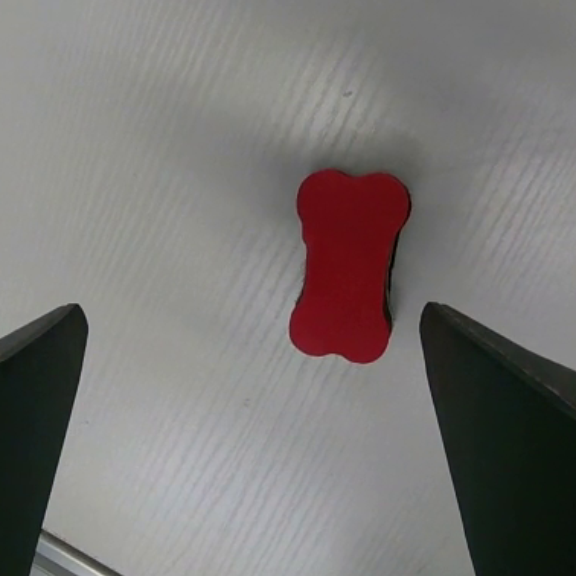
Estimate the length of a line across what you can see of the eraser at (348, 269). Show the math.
Real span ~ 6.8 cm
Endpoints: (341, 355), (356, 175)
Apparent span = sqrt((356 - 341)**2 + (355 - 175)**2) = 181 px
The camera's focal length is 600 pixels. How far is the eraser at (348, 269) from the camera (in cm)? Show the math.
Distance = focal length * real span / apparent span = 600 * 6.8 / 181 = 22.5 cm
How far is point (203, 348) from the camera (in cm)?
25.8
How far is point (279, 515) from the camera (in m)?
0.267
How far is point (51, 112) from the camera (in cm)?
25.0
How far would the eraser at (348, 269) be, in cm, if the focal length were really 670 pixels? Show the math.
Distance = focal length * real span / apparent span = 670 * 6.8 / 181 = 25.2 cm
